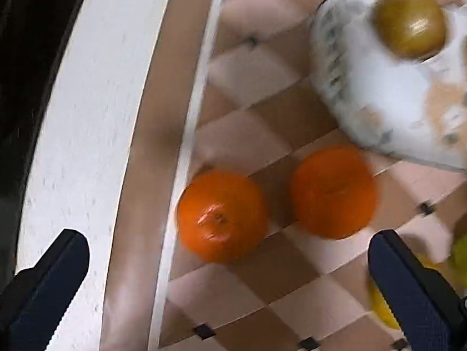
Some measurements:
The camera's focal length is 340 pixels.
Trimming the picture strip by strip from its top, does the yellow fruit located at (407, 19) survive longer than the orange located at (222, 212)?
No.

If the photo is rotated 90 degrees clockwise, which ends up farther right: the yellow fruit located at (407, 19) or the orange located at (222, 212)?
The yellow fruit.

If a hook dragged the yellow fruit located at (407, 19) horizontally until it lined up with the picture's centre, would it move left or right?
Left.

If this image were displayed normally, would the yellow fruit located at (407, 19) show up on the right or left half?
Right.

